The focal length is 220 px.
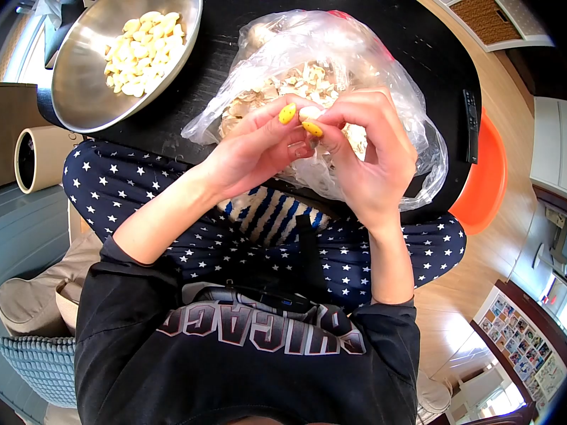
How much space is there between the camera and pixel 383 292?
0.889 ft

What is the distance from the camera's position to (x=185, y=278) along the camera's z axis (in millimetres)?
336

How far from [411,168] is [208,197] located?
18.1cm

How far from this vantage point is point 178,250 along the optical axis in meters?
0.33

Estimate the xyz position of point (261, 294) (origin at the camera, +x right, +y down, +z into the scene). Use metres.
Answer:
(-0.030, 0.114, 0.285)

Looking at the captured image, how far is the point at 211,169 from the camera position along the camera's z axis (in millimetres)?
182

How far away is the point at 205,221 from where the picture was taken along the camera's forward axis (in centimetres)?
36.3

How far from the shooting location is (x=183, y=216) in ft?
0.72

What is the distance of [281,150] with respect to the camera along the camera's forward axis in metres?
0.20

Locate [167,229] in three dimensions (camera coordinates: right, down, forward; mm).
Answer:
(-132, 19, 223)

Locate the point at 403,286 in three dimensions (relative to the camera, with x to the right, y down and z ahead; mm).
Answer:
(164, 98, 251)

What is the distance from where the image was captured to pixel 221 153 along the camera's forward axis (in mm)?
175

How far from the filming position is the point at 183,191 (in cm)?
20.2

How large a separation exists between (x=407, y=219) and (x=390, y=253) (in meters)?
0.19

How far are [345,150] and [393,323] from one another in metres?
0.25

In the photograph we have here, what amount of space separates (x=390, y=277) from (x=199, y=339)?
23.4 centimetres
